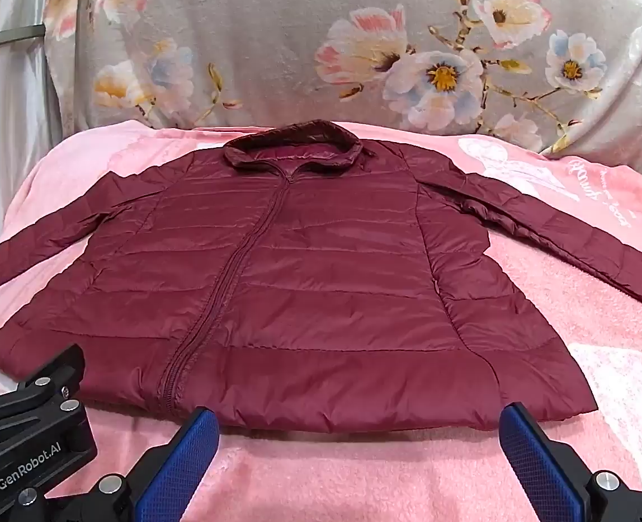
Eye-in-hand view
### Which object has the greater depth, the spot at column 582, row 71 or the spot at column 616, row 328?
the spot at column 582, row 71

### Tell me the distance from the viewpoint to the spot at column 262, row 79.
around 65.8 centimetres

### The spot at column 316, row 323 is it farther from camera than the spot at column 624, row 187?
no

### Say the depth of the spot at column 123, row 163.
around 59.1 centimetres

